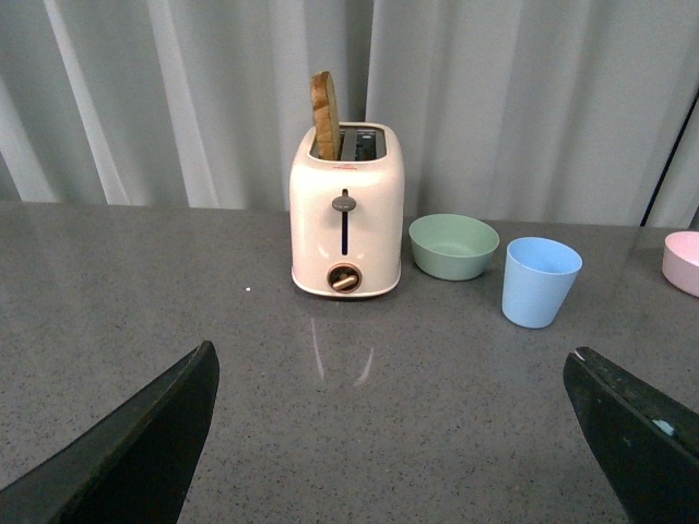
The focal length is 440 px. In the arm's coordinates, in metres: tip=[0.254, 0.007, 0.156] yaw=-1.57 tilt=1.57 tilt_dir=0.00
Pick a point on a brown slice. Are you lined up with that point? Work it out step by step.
Brown slice: pixel (324, 115)
Spot straight below the gripper: below the image
Error right in the image ≈ -0.034 m
Error up in the image ≈ 0.433 m
Image right, in the arm's axes = (cos(yaw), sin(yaw)) = (cos(-1.57), sin(-1.57)) = (0.001, -1.000)
Image up, in the arm's axes = (-sin(yaw), cos(yaw)) = (1.000, 0.001)
Move = error right × image right + error up × image up = -0.034 × (0.001, -1.000) + 0.433 × (1.000, 0.001) = (0.433, 0.034) m
Target = tip + move = (0.254, 0.007) + (0.433, 0.034) = (0.687, 0.041) m
Length of the move = √(0.433² + 0.034²) = 0.434 m
Lined up (within 0.02 m)? 0.434 ≥ 0.02, so no
